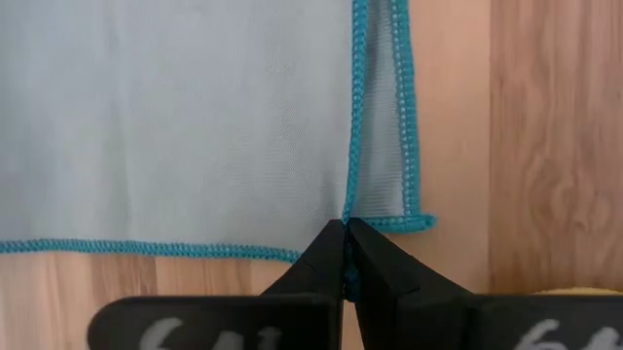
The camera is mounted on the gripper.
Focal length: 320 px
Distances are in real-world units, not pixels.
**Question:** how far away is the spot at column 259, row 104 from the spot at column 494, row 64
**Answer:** About 3.2 inches apart.

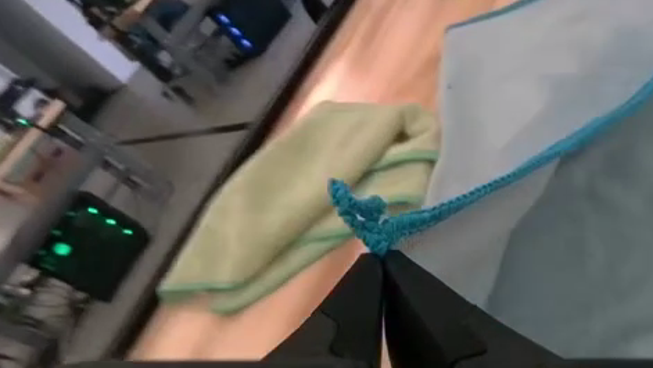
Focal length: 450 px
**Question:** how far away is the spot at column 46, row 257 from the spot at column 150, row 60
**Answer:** About 67.3 inches apart.

